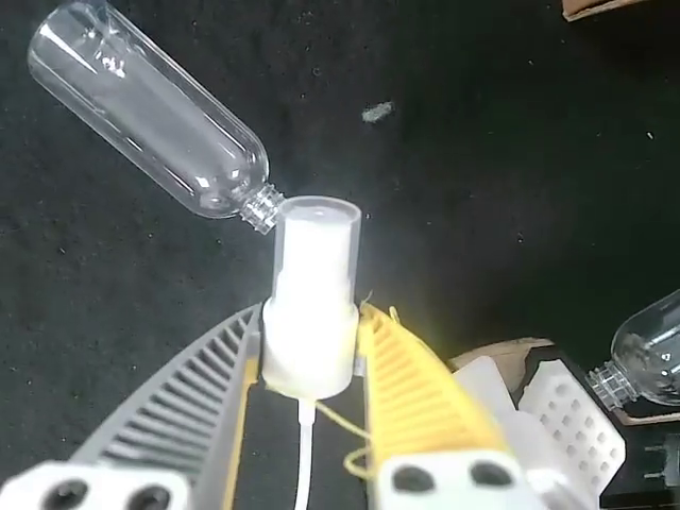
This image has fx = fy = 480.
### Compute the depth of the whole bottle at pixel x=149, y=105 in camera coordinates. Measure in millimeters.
Maybe 191 millimeters.

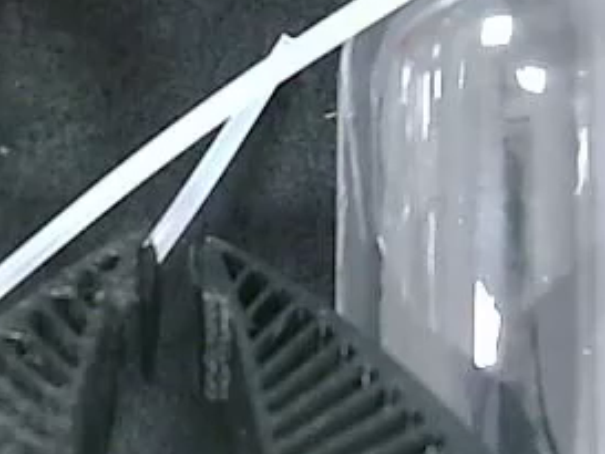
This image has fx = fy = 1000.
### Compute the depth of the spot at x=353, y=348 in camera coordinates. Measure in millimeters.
Maybe 114 millimeters.

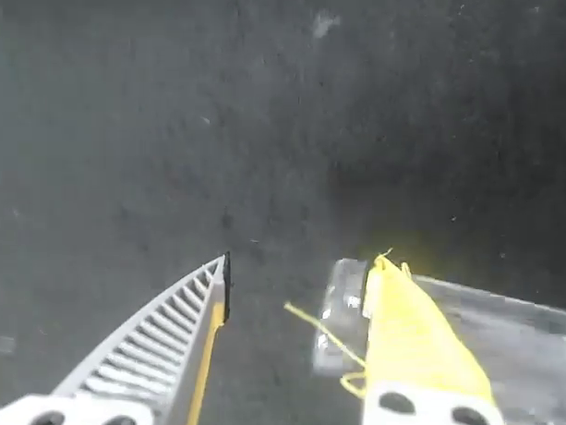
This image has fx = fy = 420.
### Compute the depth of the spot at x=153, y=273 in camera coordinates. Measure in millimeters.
Maybe 182 millimeters.

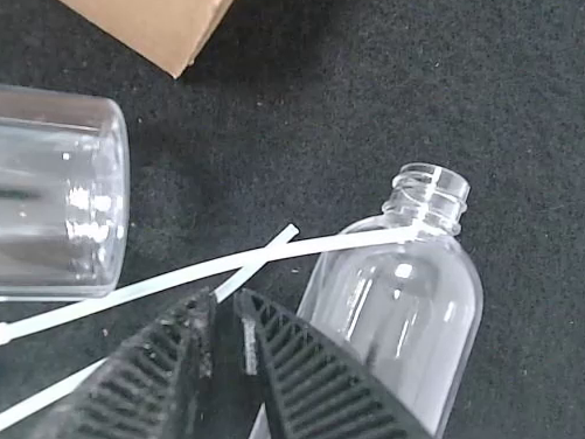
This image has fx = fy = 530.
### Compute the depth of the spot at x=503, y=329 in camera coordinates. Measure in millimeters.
Maybe 170 millimeters.

